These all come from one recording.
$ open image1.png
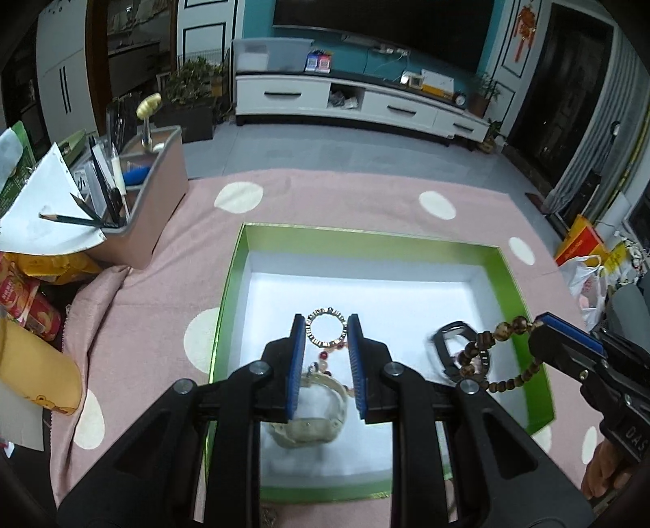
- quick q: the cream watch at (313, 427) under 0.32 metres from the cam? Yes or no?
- Yes.
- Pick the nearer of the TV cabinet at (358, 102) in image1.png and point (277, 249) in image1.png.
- It looks like point (277, 249) in image1.png is nearer.
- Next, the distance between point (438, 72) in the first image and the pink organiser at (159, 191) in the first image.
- 2.24 metres
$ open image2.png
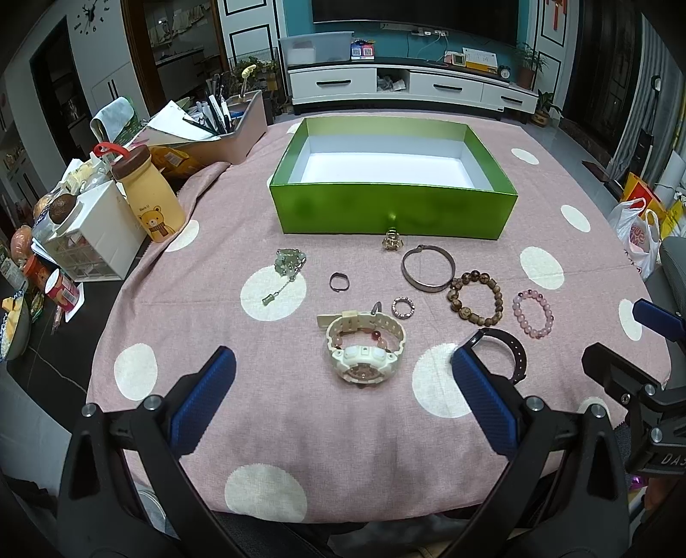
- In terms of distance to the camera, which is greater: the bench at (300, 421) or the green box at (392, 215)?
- It would be the green box.
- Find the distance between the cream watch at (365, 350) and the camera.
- It's 0.18 metres away.
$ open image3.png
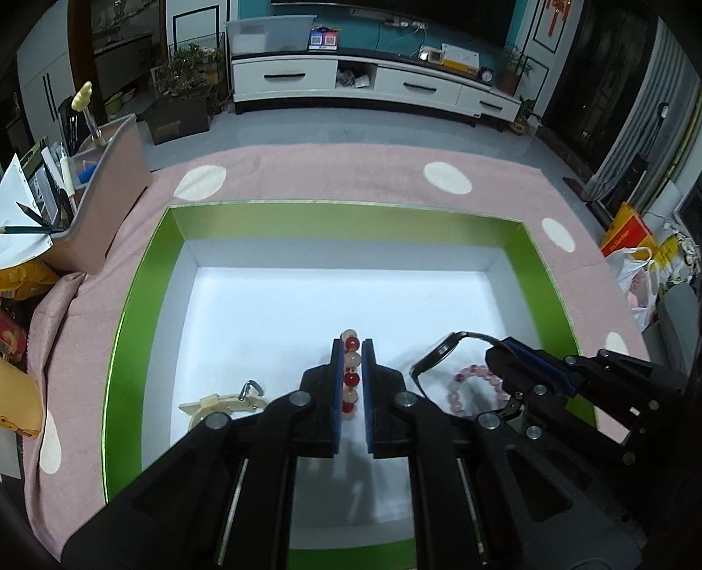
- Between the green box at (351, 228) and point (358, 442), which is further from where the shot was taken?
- The green box at (351, 228).
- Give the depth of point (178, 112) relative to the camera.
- Roughly 1.03 metres from the viewpoint.
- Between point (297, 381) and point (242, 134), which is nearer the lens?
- Point (297, 381) is closest.
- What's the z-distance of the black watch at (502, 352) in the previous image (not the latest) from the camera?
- 0.21 metres, roughly.
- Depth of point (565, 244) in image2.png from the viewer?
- About 0.29 metres from the camera.
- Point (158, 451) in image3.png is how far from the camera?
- Somewhere near 0.11 metres.
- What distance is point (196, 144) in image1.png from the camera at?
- The depth is 1.28 metres.
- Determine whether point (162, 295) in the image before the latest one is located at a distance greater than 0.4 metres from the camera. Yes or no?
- No.
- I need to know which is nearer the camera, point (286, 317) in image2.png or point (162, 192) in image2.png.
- Point (286, 317) in image2.png is nearer.
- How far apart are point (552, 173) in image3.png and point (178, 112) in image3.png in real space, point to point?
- About 2.53 metres apart.
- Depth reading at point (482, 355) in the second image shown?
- About 0.21 metres.
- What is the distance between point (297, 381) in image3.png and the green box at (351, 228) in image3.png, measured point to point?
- Best guess: 0.11 metres.
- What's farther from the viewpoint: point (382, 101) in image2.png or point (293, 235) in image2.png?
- It would be point (382, 101) in image2.png.
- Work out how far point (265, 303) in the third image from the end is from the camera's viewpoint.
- Depth: 0.24 metres.
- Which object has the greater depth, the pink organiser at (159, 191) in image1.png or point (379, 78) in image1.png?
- Point (379, 78) in image1.png is further.
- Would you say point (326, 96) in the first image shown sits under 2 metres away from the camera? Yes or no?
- Yes.
